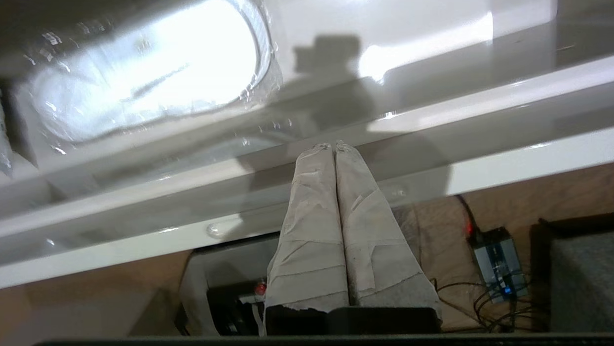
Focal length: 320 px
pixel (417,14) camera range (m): 0.286
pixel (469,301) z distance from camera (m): 0.894
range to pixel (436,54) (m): 0.291
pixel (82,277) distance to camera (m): 1.092
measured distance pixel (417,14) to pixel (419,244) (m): 0.715
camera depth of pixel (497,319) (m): 0.891
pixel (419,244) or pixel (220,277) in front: pixel (220,277)
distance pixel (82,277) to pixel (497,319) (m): 1.338
